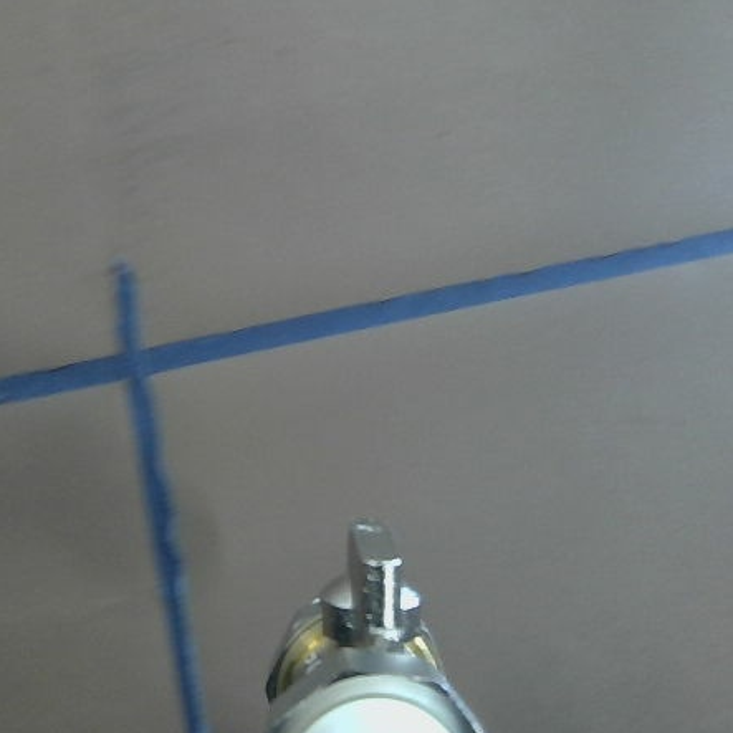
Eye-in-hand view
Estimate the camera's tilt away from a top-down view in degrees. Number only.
13

